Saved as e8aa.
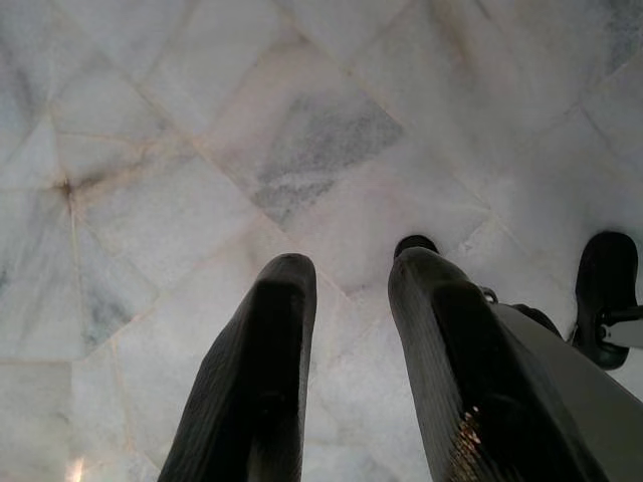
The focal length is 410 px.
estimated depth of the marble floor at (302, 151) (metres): 0.66
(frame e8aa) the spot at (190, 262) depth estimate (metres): 0.71
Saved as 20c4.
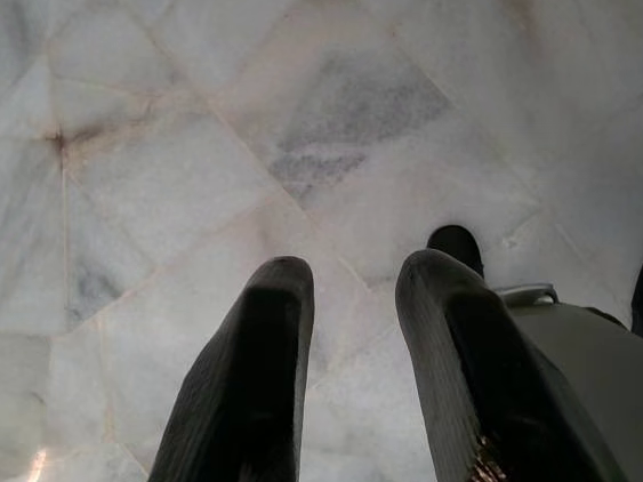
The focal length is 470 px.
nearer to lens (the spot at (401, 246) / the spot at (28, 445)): spot at (401, 246)
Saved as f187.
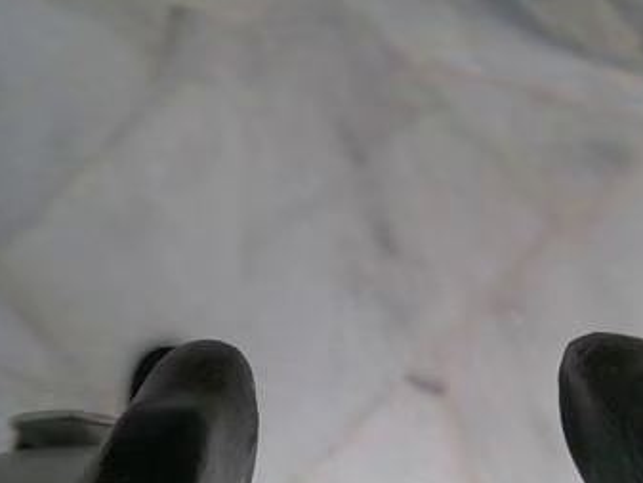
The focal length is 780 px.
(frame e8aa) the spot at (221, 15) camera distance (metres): 0.68
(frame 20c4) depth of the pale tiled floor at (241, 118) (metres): 0.69
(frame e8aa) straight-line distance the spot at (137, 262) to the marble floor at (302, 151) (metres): 0.35
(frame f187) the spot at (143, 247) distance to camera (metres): 0.65
